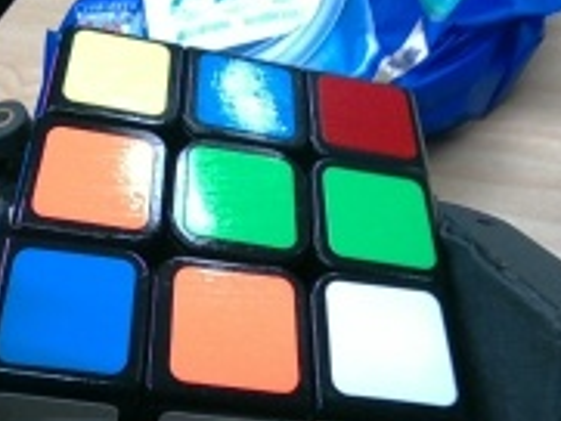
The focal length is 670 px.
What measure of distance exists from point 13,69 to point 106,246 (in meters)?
0.384

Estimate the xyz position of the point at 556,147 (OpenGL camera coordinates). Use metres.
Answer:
(0.083, 0.020, -0.225)

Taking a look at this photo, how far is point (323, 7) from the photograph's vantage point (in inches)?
9.34

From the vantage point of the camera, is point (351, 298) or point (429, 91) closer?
point (351, 298)

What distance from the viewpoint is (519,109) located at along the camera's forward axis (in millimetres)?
238

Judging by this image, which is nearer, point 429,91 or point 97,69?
point 97,69

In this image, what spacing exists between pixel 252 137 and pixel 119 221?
22 mm

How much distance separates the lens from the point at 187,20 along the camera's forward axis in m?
0.250

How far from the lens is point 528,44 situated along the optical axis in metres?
0.216

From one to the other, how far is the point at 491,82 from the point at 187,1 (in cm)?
11.0

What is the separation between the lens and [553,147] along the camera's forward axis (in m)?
0.225

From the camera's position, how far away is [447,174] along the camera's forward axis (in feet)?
0.771

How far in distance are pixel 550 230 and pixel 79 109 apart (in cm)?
16.3

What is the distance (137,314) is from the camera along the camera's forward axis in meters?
0.072

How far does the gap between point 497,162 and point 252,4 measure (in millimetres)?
100

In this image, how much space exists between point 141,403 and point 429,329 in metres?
0.035

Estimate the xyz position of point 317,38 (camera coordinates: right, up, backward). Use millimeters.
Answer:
(12, 59, -236)

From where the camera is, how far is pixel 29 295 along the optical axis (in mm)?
71

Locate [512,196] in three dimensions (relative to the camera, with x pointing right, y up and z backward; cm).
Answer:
(6.9, 0.4, -22.1)

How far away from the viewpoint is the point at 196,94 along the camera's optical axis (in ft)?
0.300
